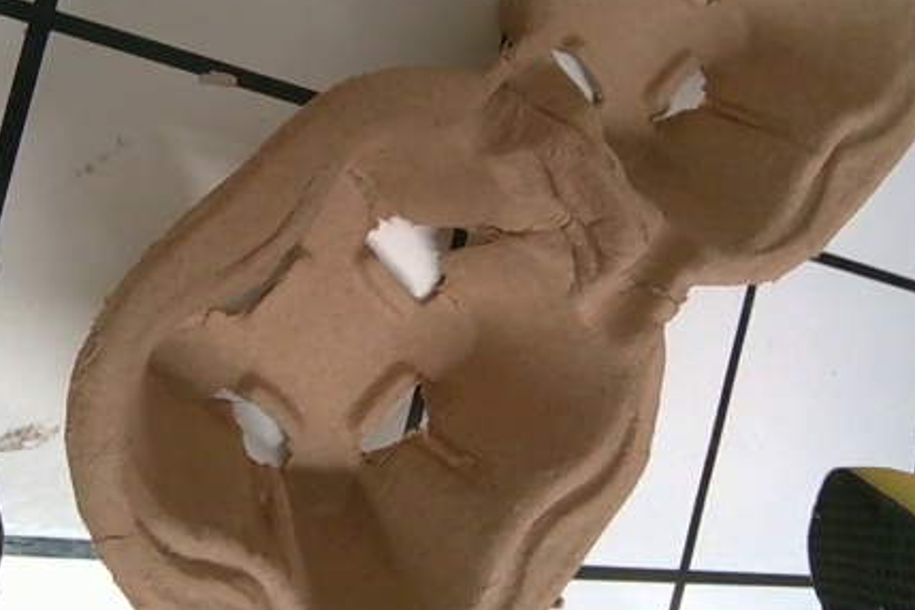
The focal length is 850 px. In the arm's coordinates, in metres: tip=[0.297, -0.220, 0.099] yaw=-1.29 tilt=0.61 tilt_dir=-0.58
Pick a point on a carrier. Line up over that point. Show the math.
Carrier: at (504, 259)
Where the gripper would land: (203, 338)
Offset right in the picture: about 0.060 m
Offset up in the picture: about 0.014 m
Picture right, in the arm's axes = (cos(yaw), sin(yaw)) = (cos(-1.29), sin(-1.29)) = (0.277, -0.961)
Picture up, in the arm's axes = (-sin(yaw), cos(yaw)) = (0.961, 0.277)
Move = offset right * picture right + offset up * picture up = 0.060 * (0.277, -0.961) + 0.014 * (0.961, 0.277) = (0.030, -0.054) m
New position = tip + move = (0.297, -0.220) + (0.030, -0.054) = (0.327, -0.274) m
Length of the move = sqrt(0.030^2 + (-0.054)^2) = 0.062 m
Lined up before the move (within 0.02 m)? 0.062 >= 0.02, so no
